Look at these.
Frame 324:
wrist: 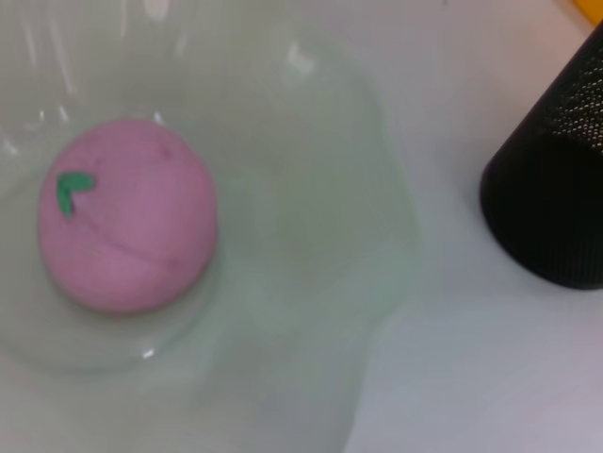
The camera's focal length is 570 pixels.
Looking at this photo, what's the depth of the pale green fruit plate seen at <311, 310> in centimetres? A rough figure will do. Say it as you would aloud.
Twenty-three centimetres

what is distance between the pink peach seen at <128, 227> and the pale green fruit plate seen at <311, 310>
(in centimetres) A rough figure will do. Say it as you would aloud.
Eight centimetres

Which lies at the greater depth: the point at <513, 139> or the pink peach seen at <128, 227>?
The point at <513, 139>

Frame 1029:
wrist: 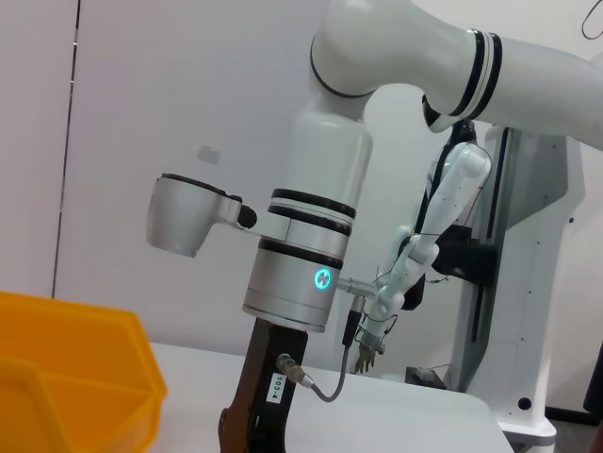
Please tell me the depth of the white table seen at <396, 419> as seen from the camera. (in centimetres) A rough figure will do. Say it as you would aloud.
Sixty-three centimetres

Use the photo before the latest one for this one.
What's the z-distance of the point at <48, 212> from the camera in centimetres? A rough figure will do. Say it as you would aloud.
Nineteen centimetres

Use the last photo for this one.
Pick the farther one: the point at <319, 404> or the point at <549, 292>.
The point at <549, 292>

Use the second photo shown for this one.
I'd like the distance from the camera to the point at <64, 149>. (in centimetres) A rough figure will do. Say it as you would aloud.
Eighty-one centimetres

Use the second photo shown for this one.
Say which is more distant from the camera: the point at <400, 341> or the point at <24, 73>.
The point at <400, 341>

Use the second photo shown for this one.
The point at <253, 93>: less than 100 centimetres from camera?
Yes

